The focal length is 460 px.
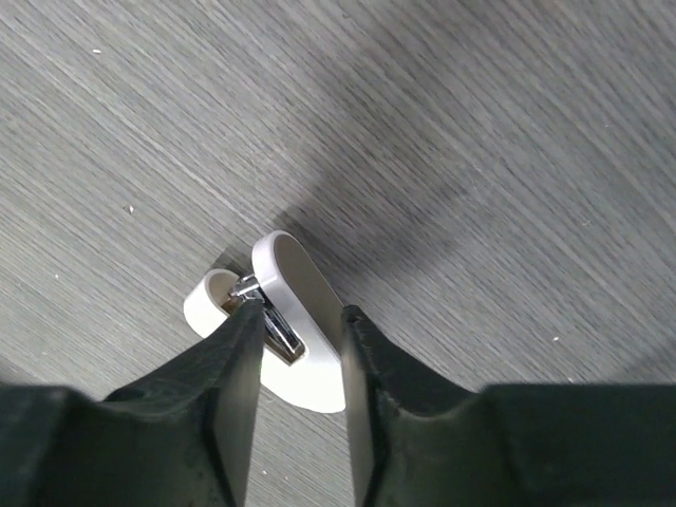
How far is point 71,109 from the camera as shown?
0.150 meters

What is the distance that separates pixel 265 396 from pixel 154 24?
0.153 m

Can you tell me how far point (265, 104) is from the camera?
14.3 cm

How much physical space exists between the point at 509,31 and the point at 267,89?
7.0cm

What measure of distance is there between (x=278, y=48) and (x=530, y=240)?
101 millimetres

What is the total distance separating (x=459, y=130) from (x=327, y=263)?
0.064 m

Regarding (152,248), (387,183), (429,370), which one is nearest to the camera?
(429,370)

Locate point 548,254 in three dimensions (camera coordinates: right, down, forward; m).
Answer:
(0.070, 0.000, 0.156)

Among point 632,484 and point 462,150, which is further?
point 462,150

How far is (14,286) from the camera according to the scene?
0.191 metres

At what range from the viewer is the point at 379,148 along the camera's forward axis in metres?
0.146

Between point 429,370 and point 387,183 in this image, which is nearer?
point 429,370

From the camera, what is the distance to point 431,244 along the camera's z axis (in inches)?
6.27

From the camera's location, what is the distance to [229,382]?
7.9 cm

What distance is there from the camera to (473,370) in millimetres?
183

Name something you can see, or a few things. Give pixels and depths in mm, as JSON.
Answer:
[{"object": "shorter white stapler", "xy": [295, 271], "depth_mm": 149}]

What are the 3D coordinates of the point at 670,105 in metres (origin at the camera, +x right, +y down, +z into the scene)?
(0.091, -0.041, 0.131)

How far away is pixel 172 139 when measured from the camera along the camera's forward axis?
5.96 inches
